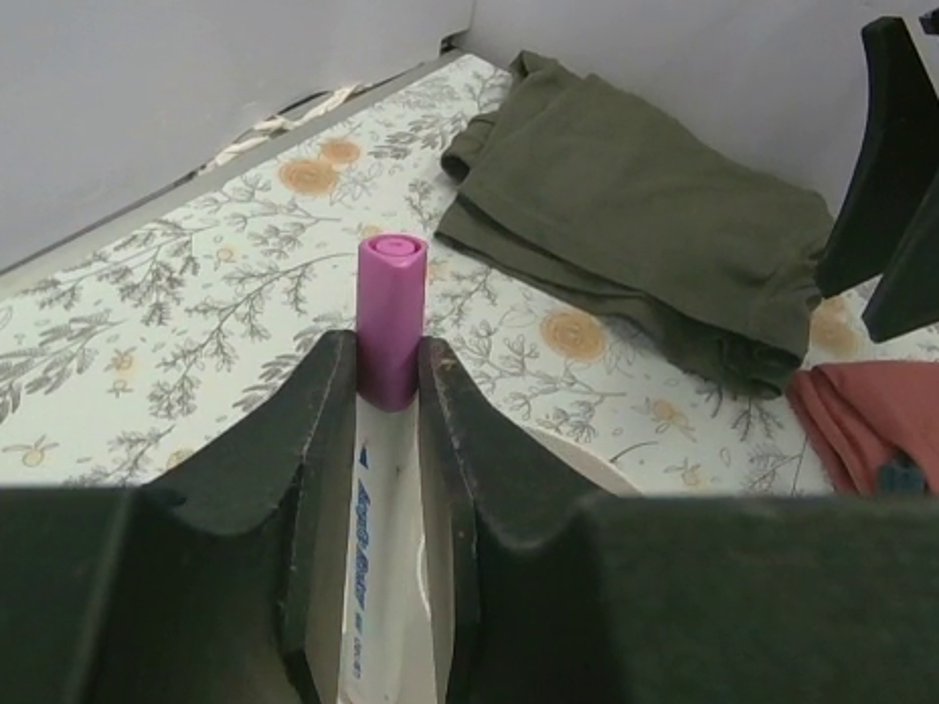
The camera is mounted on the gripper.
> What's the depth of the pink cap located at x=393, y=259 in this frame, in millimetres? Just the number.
136
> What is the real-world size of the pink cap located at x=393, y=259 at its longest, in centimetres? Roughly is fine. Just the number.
3
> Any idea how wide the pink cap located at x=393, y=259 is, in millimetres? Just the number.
12
